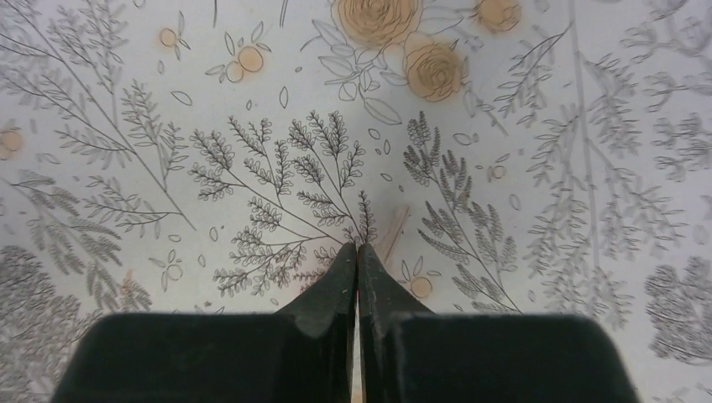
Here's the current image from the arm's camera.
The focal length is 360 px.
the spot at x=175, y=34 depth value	17.6 cm
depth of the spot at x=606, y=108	16.9 cm
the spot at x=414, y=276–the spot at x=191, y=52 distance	15.5 cm
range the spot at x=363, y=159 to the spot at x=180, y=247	10.3 cm
